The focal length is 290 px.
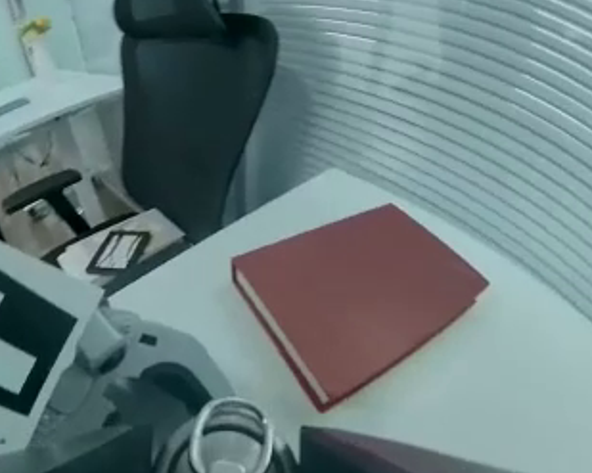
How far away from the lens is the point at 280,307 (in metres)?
0.26

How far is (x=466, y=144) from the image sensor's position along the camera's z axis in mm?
438

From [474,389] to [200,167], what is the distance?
0.61 metres

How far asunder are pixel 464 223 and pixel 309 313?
0.35 metres

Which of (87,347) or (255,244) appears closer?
(87,347)

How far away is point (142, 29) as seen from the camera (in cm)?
55.7

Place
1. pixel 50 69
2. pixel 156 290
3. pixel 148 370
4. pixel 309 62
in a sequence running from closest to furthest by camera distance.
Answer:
pixel 148 370
pixel 156 290
pixel 309 62
pixel 50 69

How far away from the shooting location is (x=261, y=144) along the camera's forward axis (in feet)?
2.29

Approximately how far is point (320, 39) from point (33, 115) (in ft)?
2.83

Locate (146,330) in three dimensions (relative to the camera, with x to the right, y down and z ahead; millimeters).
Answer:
(-92, 57, 155)

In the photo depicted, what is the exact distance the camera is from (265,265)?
30.1cm

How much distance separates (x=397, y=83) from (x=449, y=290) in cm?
34.0

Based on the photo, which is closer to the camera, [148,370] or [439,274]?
[148,370]

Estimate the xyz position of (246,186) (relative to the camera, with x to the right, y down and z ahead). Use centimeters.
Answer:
(-13.2, -13.8, 78.5)

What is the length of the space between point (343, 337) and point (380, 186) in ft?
1.20

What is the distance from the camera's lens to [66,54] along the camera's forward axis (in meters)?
1.19

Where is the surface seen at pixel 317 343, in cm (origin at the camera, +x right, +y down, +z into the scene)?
(2.1, 9.1, 24.0)

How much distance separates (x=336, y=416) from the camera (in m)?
0.23

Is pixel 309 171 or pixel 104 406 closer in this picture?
pixel 104 406

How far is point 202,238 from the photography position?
2.196ft

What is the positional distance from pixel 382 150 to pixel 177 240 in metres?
0.50

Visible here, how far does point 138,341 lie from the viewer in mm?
150

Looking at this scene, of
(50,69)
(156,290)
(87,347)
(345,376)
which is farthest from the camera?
(50,69)
